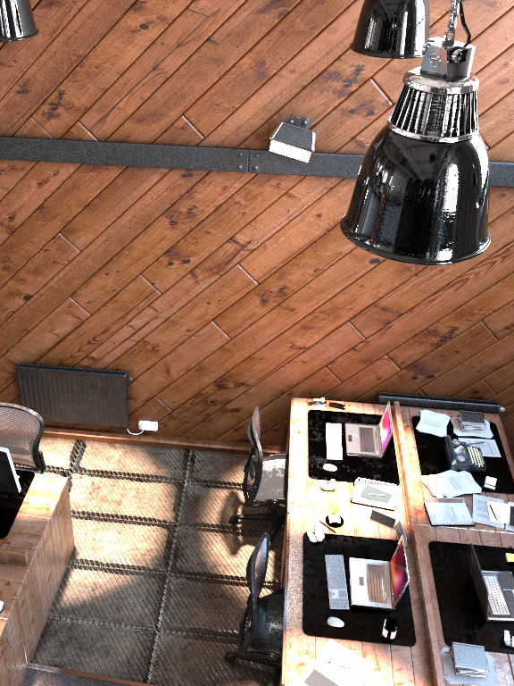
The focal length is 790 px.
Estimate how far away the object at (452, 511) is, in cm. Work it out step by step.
Endpoints: (427, 512), (469, 511)
Real size: about 30.6 cm
Size in pixels = sqrt((469 - 427)^2 + (512 - 511)^2) = 42 px
Depth = focal length * real size / size in pixels = 790 * 30.6 / 42 = 575.6 cm
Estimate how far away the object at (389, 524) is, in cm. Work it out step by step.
Endpoints: (371, 512), (407, 541)
Real size: about 32.3 cm
Size in pixels = sqrt((407 - 371)^2 + (541 - 512)^2) = 46 px
Depth = focal length * real size / size in pixels = 790 * 32.3 / 46 = 554.7 cm
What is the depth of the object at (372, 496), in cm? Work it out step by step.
Endpoints: (353, 489), (396, 497)
Real size: about 32.3 cm
Size in pixels = sqrt((396 - 353)^2 + (497 - 489)^2) = 44 px
Depth = focal length * real size / size in pixels = 790 * 32.3 / 44 = 579.9 cm
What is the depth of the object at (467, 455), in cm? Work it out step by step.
Endpoints: (445, 453), (481, 454)
Real size: about 27.8 cm
Size in pixels = sqrt((481 - 445)^2 + (454 - 453)^2) = 36 px
Depth = focal length * real size / size in pixels = 790 * 27.8 / 36 = 610.1 cm
